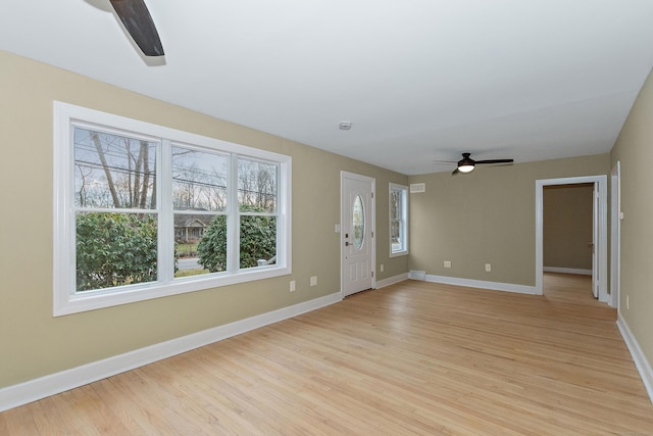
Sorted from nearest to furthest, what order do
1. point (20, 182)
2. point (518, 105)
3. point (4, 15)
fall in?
point (4, 15), point (20, 182), point (518, 105)

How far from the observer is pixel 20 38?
79.0 inches

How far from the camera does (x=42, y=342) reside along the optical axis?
90.2 inches

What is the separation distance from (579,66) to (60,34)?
3589 millimetres

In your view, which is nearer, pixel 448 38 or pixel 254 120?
pixel 448 38

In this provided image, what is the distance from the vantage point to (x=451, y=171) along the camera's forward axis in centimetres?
643

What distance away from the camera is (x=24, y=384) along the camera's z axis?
7.23ft

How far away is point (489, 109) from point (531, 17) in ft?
4.91

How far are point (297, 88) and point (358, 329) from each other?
2.78 m

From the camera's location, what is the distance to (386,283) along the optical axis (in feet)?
20.6

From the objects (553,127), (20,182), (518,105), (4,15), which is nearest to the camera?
(4,15)

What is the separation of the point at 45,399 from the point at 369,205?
192 inches

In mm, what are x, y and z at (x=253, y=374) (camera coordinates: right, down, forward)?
(-624, 1335, 2648)

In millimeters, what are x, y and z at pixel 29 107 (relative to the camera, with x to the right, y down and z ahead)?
(-2159, -800, 2248)

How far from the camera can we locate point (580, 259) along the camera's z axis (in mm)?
7527

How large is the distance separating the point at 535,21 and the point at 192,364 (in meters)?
3.63

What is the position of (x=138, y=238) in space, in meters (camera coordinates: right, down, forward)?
(-1.77, 0.19, 2.91)

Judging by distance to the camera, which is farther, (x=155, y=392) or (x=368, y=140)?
(x=368, y=140)

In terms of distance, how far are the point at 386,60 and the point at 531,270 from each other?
5175mm

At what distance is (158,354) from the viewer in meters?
2.91

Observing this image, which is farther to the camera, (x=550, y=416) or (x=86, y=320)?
(x=86, y=320)

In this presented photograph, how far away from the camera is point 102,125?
2621 millimetres

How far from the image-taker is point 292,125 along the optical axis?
368 centimetres
